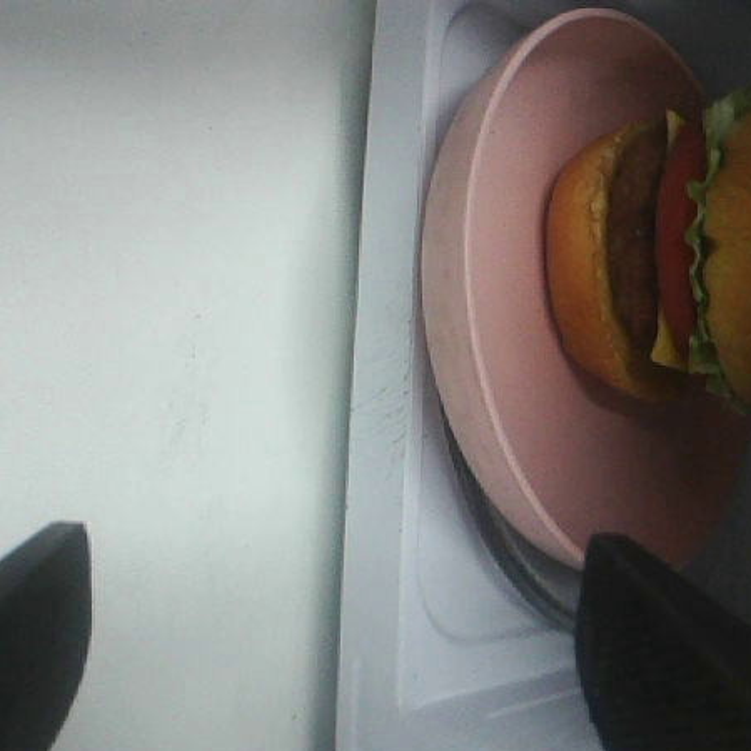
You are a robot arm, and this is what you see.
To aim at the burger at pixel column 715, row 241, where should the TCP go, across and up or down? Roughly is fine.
right 12 cm and up 2 cm
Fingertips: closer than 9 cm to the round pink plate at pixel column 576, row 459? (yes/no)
no
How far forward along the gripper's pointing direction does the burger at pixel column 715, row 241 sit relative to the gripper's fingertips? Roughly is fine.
16 cm
